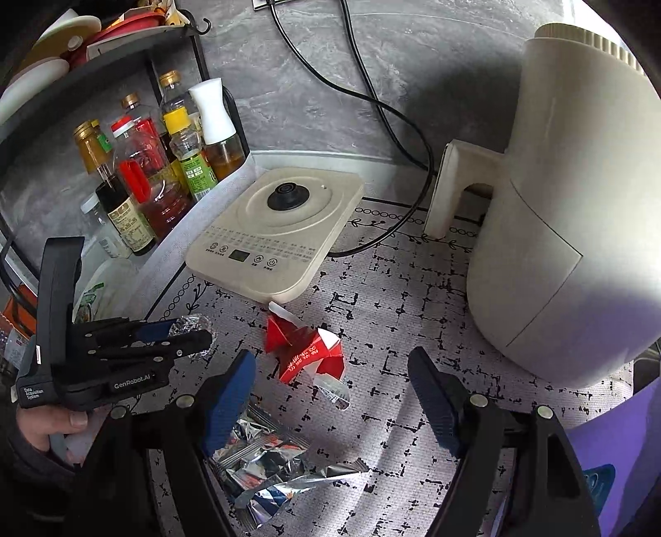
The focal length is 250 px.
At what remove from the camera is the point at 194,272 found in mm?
267

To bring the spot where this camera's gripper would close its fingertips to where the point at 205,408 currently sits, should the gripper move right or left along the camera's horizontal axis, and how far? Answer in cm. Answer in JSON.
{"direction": "left", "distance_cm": 4.3}

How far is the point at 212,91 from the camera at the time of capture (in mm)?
248

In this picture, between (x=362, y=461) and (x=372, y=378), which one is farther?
(x=372, y=378)

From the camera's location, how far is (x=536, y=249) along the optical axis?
0.371ft

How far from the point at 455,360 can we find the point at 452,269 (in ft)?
0.338

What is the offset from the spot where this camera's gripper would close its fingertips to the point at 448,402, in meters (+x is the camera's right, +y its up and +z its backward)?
(0.037, -0.002, 0.060)

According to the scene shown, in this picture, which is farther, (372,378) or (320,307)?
(320,307)

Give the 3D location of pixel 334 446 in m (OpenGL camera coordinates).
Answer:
(0.003, -0.125, -0.166)

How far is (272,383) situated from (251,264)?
0.120 m

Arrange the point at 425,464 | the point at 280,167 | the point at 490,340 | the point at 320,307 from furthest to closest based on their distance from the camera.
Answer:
1. the point at 280,167
2. the point at 320,307
3. the point at 490,340
4. the point at 425,464

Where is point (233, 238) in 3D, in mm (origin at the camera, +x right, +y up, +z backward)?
(-116, 54, -284)

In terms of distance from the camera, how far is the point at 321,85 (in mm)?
260

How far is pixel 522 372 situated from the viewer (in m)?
0.174

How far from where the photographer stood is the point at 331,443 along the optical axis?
0.168 m

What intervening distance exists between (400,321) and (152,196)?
347 millimetres

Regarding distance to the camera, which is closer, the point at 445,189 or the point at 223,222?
the point at 445,189

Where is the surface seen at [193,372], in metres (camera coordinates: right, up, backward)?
(-0.134, -0.088, -0.214)

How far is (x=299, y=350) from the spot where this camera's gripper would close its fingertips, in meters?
0.066

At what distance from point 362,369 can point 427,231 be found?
157mm

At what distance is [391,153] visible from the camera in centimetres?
30.6

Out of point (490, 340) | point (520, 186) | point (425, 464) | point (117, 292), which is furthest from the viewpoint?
point (117, 292)

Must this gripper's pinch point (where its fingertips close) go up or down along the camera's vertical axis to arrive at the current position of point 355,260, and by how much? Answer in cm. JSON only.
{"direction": "up", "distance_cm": 6.1}

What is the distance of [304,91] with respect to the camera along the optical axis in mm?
275

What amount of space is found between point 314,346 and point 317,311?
60 millimetres

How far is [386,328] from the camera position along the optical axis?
0.734 ft

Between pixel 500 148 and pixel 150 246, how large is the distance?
532 millimetres
